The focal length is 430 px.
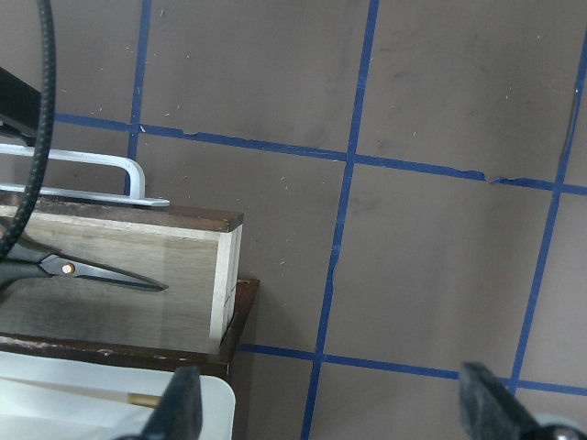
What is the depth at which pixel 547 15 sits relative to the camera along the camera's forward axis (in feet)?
1.500

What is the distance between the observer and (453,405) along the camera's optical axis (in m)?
0.517

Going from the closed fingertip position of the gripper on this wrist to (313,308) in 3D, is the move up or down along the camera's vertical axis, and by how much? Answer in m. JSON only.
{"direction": "down", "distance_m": 0.045}

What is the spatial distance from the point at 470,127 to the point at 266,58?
0.780 feet

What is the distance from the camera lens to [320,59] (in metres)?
0.464

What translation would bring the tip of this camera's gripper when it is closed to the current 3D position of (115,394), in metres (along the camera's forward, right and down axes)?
(0.128, -0.134, 0.060)

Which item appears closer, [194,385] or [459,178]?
[194,385]

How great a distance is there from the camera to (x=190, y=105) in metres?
0.471

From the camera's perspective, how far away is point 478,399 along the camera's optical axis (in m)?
0.130

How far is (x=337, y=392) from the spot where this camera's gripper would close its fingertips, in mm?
386

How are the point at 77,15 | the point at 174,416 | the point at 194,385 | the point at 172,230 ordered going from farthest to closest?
1. the point at 77,15
2. the point at 172,230
3. the point at 194,385
4. the point at 174,416

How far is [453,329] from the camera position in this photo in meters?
0.504

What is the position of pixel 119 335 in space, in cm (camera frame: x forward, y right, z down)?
(37.2, -15.3, 10.0)

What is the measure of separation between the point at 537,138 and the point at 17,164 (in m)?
0.584

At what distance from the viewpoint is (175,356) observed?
0.959ft

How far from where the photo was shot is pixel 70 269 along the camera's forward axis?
358 millimetres

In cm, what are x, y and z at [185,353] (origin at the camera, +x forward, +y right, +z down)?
(29.7, -7.6, 9.2)

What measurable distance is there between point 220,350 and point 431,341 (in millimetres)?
297

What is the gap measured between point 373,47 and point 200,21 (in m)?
0.189

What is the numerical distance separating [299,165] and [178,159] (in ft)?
0.446

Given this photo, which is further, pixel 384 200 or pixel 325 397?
pixel 325 397

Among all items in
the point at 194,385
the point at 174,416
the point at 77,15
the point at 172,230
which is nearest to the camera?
the point at 174,416

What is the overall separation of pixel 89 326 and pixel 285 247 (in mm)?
216

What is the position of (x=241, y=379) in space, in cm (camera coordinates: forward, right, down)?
(51.1, -6.4, 18.9)

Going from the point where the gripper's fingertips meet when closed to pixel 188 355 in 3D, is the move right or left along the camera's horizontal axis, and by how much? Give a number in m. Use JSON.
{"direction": "left", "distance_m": 0.086}

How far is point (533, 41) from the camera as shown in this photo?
0.461 meters
